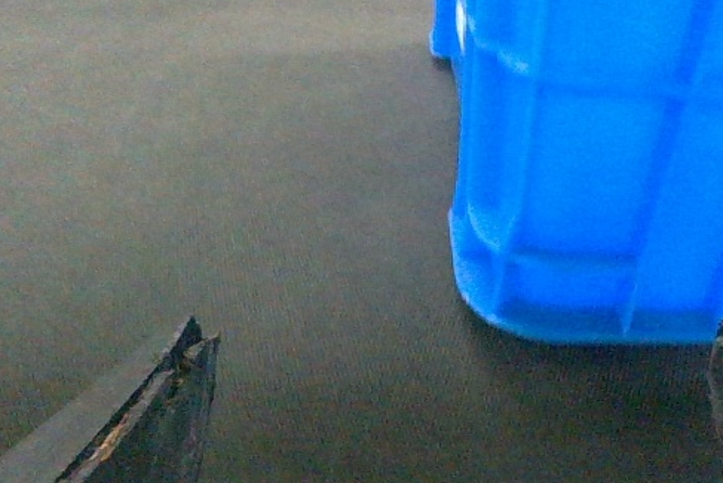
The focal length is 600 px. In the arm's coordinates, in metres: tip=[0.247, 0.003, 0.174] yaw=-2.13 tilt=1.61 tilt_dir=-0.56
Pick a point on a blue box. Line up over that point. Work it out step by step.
Blue box: pixel (652, 27)
Going straight down, the gripper lands: below the image
Gap right in the image ≈ 0.049 m
Gap up in the image ≈ 0.066 m
Image right, in the arm's axes = (cos(yaw), sin(yaw)) = (cos(-2.13), sin(-2.13)) = (-0.531, -0.848)
Image up, in the arm's axes = (-sin(yaw), cos(yaw)) = (0.848, -0.531)
Move = gap right × image right + gap up × image up = 0.049 × (-0.531, -0.848) + 0.066 × (0.848, -0.531) = (0.030, -0.077) m
New position = tip + move = (0.247, 0.003) + (0.030, -0.077) = (0.277, -0.074) m
Length of the move = √(0.030² + (-0.077)²) = 0.083 m
Lined up before the move (within 0.02 m)? 0.083 ≥ 0.02, so no
